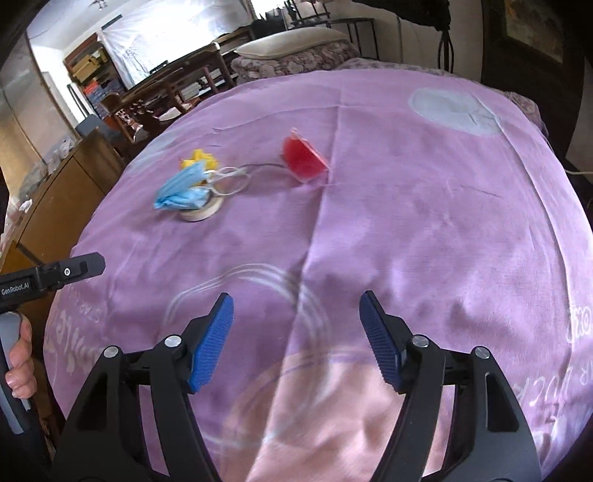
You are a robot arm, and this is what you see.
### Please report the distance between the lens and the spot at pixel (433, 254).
14.2 centimetres

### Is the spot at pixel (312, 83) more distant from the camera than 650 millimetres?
no

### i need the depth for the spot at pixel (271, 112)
33.1 centimetres

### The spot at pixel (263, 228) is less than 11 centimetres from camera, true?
no

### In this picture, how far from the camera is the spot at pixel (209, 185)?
23.4 centimetres

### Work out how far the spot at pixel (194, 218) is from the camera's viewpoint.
22.9 centimetres

